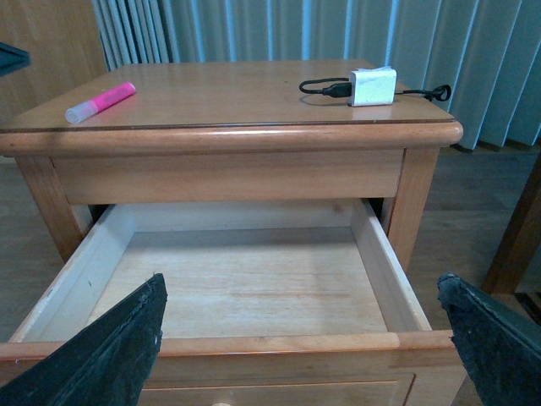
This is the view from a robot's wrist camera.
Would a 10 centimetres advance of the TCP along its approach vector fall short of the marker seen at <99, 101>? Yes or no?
Yes
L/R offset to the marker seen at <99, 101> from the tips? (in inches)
7.9 inches to the left, more or less.
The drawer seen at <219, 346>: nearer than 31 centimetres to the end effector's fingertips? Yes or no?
Yes
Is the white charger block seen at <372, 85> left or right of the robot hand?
The white charger block seen at <372, 85>? right.
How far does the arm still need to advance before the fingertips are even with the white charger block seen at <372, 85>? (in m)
The white charger block seen at <372, 85> is 0.314 metres ahead.
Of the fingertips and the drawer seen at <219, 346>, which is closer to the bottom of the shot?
The drawer seen at <219, 346> is nearer the bottom of the shot than the fingertips.
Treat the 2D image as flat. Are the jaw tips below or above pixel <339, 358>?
In the 2D image, the jaw tips are above pixel <339, 358>.
